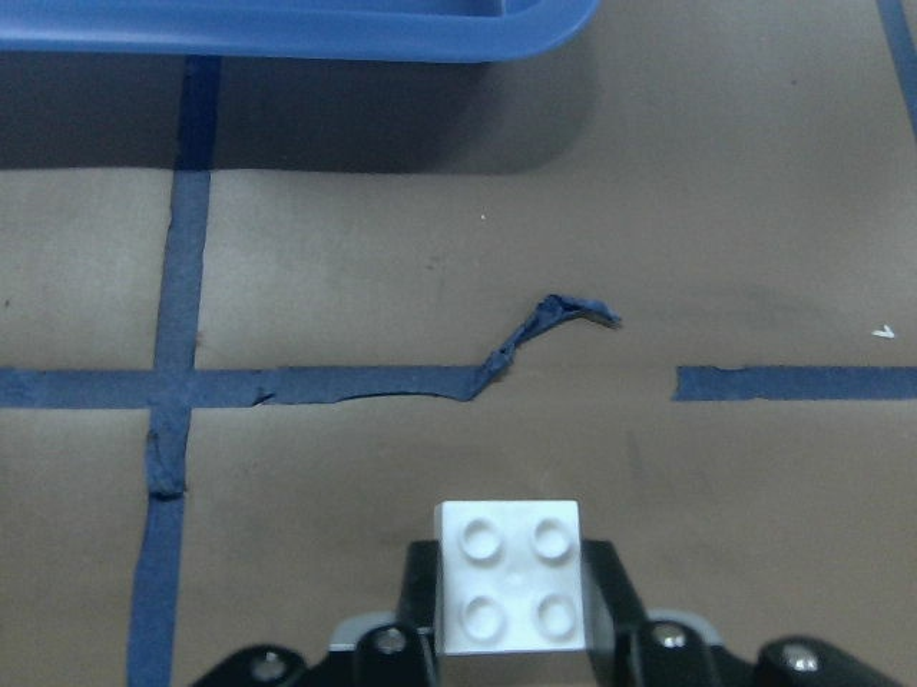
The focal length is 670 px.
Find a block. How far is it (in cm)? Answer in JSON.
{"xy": [510, 583], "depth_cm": 14.6}
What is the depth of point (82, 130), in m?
0.186
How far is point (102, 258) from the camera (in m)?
0.177
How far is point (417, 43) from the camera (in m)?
0.169
